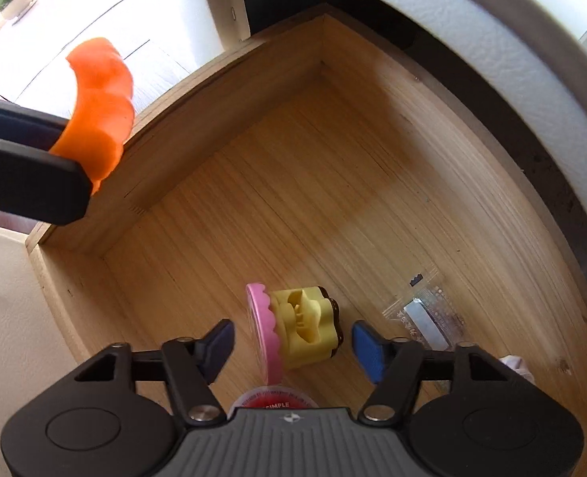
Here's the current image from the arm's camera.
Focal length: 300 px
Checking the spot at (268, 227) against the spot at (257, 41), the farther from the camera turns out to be the spot at (268, 227).
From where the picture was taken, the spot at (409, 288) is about 18 centimeters away.
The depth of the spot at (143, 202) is 18 centimeters.
